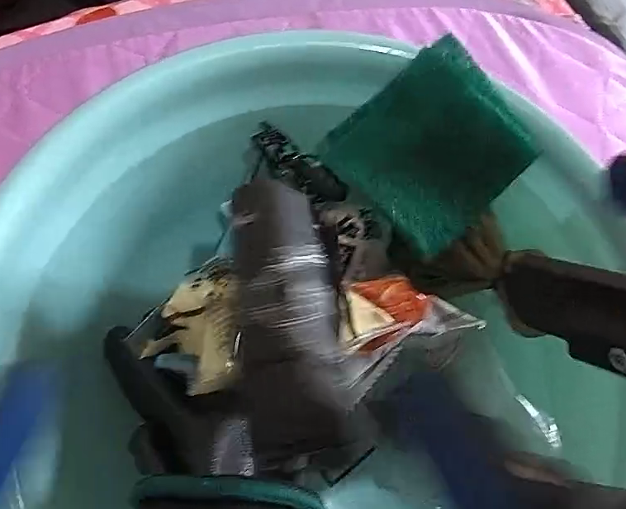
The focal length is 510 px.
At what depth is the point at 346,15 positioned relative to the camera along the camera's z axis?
0.32m

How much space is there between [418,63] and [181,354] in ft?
0.45

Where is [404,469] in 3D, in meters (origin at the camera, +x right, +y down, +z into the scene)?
(0.045, 0.098, 0.217)

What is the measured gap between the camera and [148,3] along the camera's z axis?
335 mm

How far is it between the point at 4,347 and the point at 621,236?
0.23m

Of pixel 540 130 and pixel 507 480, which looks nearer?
pixel 507 480

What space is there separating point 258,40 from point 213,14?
0.493ft

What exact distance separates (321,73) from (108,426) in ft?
0.55

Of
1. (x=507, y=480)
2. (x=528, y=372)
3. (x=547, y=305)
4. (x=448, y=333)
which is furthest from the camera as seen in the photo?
(x=528, y=372)

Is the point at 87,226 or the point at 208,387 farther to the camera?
the point at 87,226

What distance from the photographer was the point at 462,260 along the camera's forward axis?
0.20 metres

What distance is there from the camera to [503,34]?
13.37 inches

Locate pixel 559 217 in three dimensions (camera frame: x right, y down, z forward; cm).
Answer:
(10.6, -1.4, 19.8)

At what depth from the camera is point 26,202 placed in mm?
144

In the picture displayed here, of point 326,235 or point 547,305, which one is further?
point 326,235

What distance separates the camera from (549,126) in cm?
19.0

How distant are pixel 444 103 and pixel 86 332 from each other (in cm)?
16.4

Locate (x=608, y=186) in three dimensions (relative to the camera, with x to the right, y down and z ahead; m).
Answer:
(0.091, -0.019, 0.135)

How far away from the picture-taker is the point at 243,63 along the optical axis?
182mm

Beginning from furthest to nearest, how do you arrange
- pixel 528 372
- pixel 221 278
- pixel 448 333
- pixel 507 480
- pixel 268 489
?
pixel 528 372, pixel 448 333, pixel 221 278, pixel 268 489, pixel 507 480

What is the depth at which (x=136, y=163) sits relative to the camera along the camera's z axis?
17.7 centimetres

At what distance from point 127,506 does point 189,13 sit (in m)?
0.29

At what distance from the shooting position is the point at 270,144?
0.648ft
